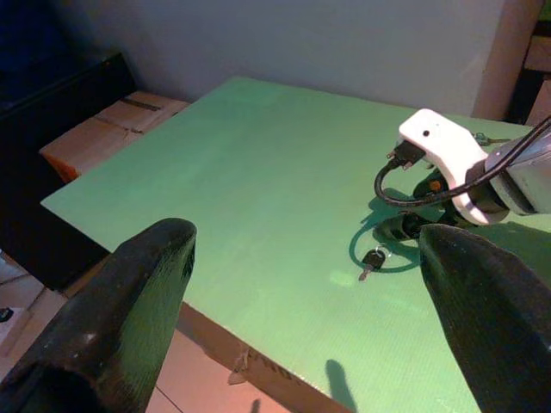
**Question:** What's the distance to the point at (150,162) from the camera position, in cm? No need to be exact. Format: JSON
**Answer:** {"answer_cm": 55}

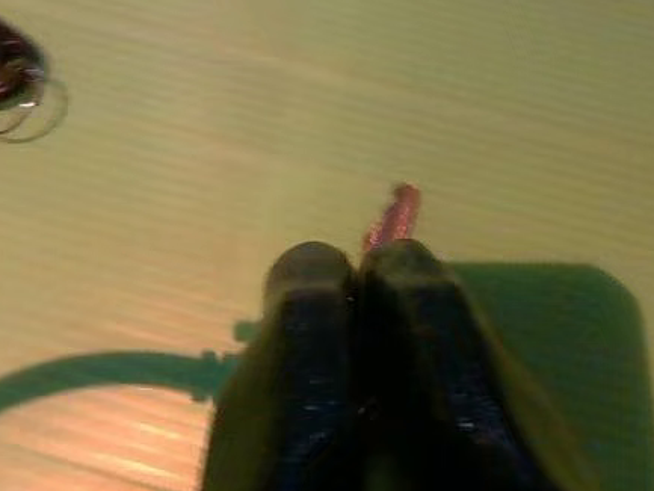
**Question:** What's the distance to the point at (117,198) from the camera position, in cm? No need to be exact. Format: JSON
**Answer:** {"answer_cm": 12}

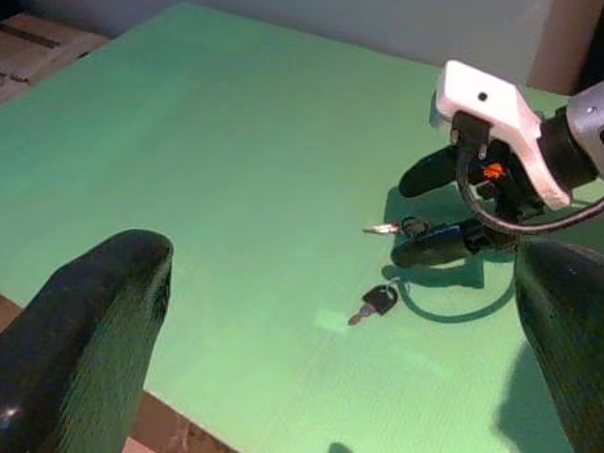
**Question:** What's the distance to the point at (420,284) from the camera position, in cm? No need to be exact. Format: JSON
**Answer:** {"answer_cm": 40}

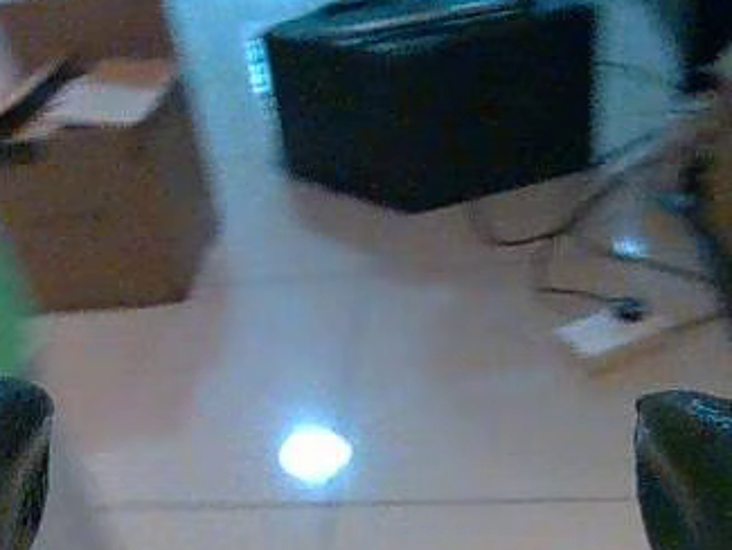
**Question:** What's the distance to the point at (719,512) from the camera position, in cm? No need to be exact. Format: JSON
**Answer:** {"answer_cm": 9}

